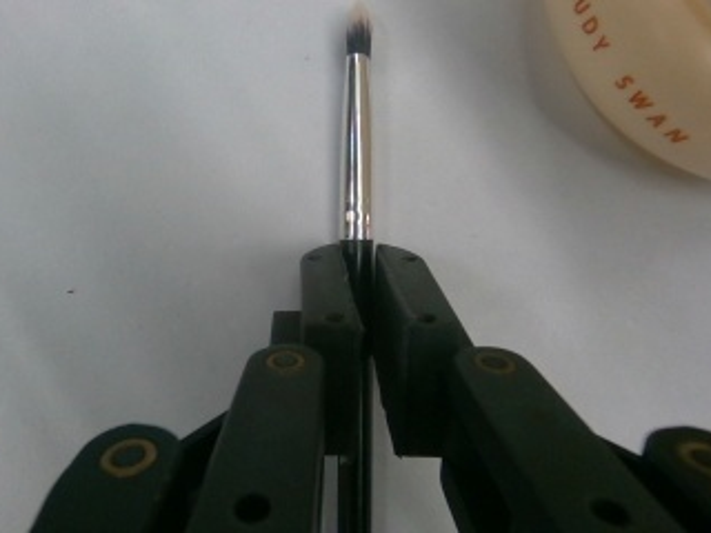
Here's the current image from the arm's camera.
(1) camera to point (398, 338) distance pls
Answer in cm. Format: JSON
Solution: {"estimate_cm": 7.8}
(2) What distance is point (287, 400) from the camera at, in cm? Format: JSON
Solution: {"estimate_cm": 6.3}
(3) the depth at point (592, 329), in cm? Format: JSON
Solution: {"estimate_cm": 11.7}
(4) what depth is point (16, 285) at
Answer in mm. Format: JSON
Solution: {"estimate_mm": 104}
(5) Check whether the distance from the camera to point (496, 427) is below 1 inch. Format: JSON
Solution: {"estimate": false}
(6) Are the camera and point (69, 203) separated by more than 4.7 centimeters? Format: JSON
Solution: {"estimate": true}
